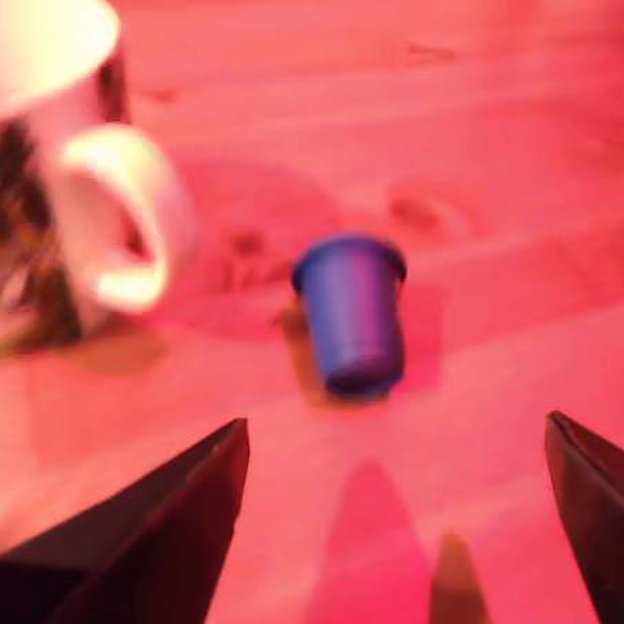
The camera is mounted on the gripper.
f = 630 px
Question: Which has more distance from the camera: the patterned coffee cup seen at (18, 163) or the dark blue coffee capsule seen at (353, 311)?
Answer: dark blue coffee capsule

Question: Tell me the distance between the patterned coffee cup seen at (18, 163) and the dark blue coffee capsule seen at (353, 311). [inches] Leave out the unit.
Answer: 3.5

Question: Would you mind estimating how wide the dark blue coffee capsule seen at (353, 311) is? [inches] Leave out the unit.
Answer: 1.1

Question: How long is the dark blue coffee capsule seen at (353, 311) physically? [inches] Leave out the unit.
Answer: 1.9

